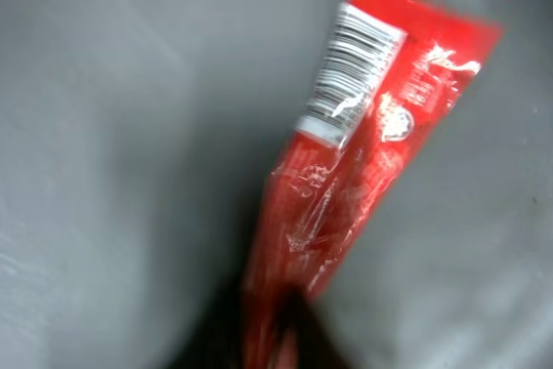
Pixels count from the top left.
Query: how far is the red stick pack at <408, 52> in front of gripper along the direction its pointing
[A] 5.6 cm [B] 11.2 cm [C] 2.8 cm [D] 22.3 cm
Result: C
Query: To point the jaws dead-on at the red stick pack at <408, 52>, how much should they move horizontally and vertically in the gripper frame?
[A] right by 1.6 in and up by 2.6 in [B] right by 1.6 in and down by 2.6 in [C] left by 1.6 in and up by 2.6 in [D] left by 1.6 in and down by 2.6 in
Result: A
